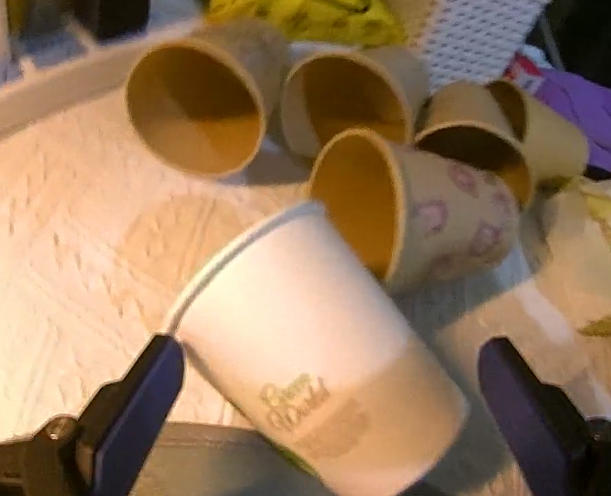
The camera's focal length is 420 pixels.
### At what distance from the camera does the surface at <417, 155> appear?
15.5 cm.

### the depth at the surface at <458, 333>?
19.4 cm or so.

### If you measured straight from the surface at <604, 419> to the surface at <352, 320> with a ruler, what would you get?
Roughly 7.0 cm.

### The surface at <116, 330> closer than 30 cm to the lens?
yes

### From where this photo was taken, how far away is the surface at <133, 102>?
Its depth is about 18.7 cm.

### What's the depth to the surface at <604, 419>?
That's 7.1 cm.

